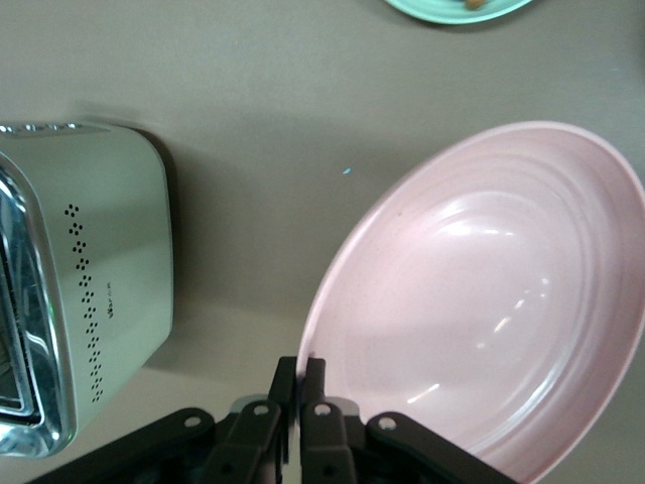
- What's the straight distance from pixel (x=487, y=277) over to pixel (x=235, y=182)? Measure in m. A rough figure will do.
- Estimated: 0.28 m.
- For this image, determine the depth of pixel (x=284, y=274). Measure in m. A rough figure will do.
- 0.42 m, roughly.
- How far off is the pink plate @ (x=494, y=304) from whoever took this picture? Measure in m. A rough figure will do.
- Its depth is about 0.19 m.
